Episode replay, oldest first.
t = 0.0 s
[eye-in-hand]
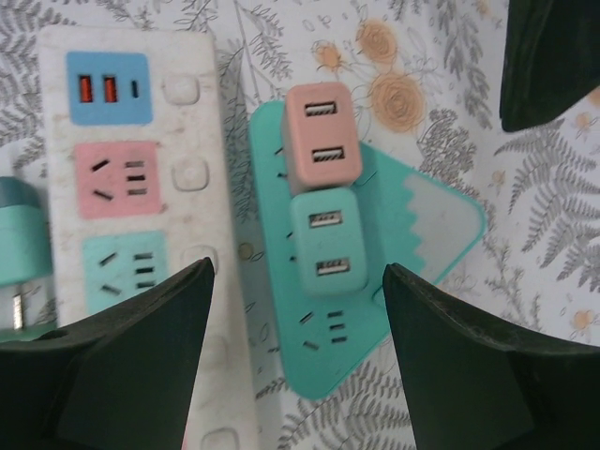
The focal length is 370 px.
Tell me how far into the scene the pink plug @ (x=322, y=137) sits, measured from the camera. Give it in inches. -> 5.5 in
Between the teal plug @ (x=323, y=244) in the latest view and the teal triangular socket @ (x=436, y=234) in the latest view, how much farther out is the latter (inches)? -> 2.1 in
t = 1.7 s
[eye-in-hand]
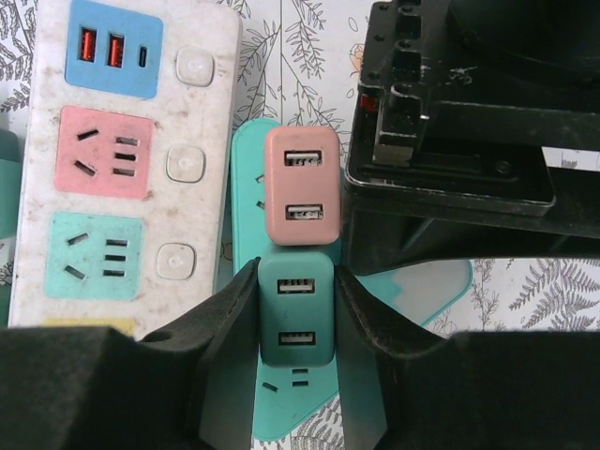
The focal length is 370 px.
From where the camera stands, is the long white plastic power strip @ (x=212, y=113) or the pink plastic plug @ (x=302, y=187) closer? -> The pink plastic plug
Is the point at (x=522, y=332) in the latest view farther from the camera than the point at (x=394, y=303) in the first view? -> No
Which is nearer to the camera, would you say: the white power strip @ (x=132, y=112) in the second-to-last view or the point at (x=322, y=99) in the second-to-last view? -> The point at (x=322, y=99) in the second-to-last view
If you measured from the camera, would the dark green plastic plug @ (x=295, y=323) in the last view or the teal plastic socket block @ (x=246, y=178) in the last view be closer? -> The dark green plastic plug
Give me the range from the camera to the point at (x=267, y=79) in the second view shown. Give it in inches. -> 7.8 in
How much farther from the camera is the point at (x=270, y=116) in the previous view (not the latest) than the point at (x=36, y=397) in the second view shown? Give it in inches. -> 6.1 in
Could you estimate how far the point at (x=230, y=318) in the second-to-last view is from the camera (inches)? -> 6.8 in
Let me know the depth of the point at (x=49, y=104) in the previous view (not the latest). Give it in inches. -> 6.2 in
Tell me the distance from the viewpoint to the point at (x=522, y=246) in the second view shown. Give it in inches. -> 4.5 in
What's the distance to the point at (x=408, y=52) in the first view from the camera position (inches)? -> 9.9 in
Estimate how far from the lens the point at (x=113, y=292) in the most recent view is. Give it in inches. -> 5.9 in
